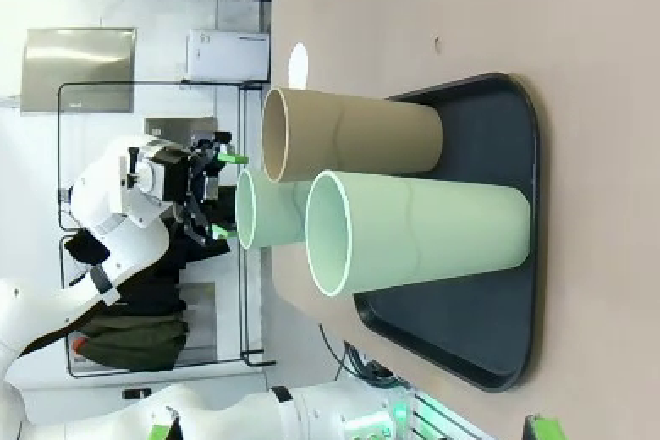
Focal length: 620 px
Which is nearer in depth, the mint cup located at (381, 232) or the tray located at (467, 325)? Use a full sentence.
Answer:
For the mint cup located at (381, 232) versus the tray located at (467, 325), closer to the camera is the mint cup.
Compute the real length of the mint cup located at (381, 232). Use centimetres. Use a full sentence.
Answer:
The longest measurement of the mint cup located at (381, 232) is around 16.9 cm.
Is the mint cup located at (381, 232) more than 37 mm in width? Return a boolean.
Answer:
true
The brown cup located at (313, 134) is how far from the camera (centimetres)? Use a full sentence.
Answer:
The estimated depth of the brown cup located at (313, 134) from the camera is 50.8 cm.
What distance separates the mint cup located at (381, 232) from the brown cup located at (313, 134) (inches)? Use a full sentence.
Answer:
The segment joining the mint cup located at (381, 232) and the brown cup located at (313, 134) has a length of 6.0 in.
